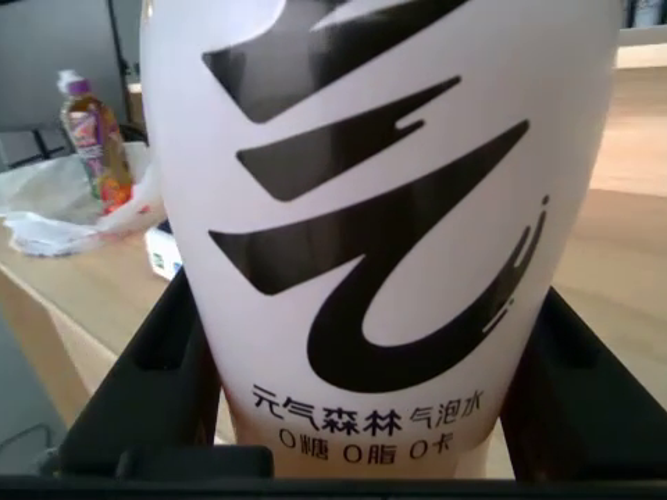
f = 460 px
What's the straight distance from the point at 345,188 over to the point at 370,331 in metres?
0.02 meters
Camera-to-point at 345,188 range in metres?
0.05 meters
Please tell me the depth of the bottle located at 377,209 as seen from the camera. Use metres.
0.06 meters
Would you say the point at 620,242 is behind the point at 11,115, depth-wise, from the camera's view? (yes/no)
no
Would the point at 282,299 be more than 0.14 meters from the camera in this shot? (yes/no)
no
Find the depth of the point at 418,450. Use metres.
0.08 meters
